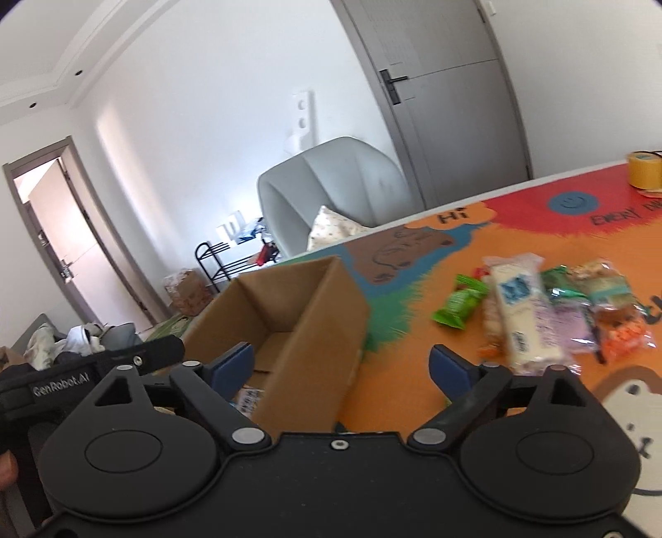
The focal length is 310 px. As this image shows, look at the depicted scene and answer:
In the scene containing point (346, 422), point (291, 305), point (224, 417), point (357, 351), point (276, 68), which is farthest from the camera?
point (276, 68)

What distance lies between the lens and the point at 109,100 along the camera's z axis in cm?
173.8

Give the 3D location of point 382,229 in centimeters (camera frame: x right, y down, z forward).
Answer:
(8.2, -8.4, 58.8)

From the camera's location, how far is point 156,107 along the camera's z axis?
1786 mm

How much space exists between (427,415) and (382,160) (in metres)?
0.86

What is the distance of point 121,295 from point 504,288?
3143 millimetres

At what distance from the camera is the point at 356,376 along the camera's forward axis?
12.03 inches

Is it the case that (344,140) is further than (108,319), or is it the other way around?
(108,319)

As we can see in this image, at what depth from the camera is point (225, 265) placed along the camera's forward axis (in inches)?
96.59

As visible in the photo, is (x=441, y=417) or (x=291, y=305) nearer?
(x=441, y=417)

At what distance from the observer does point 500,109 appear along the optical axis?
1.57 m

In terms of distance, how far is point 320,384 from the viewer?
9.34 inches

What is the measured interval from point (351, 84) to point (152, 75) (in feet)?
4.97

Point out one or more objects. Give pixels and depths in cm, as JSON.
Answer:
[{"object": "table", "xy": [413, 331], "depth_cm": 32.7}]

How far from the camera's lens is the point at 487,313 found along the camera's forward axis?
26.8 centimetres

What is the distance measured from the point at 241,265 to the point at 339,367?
227.3 centimetres

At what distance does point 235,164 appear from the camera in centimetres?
198.8

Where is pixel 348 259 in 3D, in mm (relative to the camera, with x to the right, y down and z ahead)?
(15, -23, 536)
